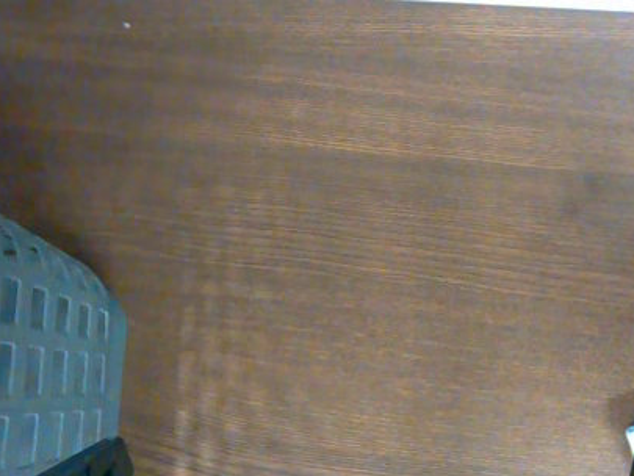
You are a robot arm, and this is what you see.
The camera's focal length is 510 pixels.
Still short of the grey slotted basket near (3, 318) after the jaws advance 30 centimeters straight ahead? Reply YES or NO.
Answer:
NO.
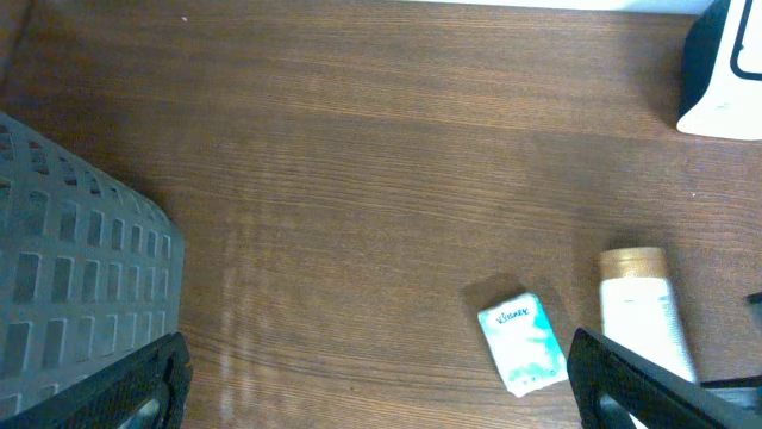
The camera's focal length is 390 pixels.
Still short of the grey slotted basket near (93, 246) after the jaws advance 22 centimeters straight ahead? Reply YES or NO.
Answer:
NO.
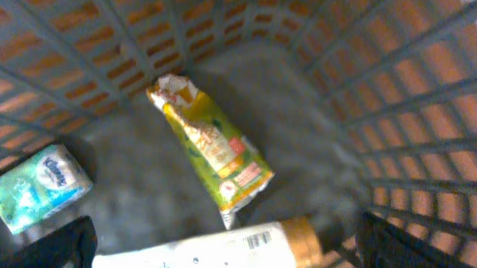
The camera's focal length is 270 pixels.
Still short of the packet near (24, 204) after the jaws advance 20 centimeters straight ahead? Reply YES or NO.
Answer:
NO.
